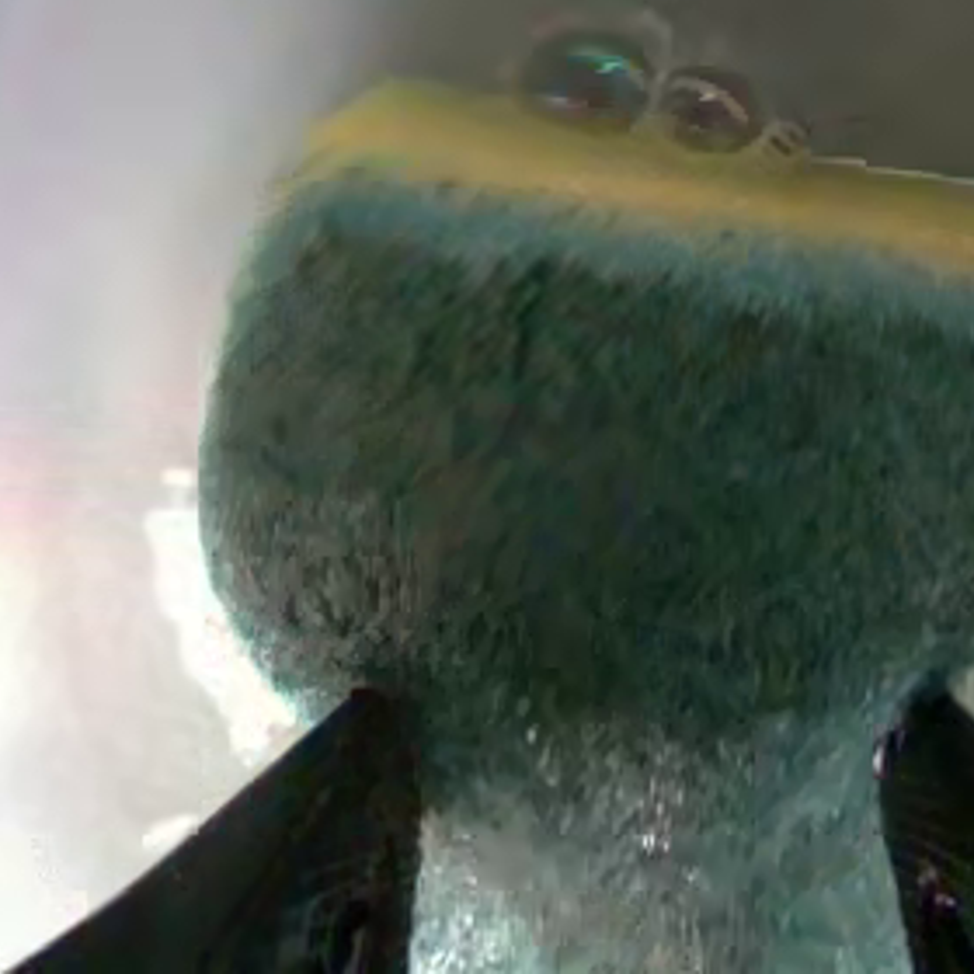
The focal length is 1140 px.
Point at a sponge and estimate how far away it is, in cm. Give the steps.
Location: (714, 488)
Edge pixels: (219, 364), (961, 673)
Span in pixels = sqrt((961 - 219)**2 + (673 - 364)**2) = 804 px
Physical span ~ 5.7 cm
Depth = focal length * physical span / span in pixels = 1140 * 5.7 / 804 = 8.1 cm
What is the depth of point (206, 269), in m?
0.093
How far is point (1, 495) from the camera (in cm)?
10.0
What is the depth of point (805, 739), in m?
0.084
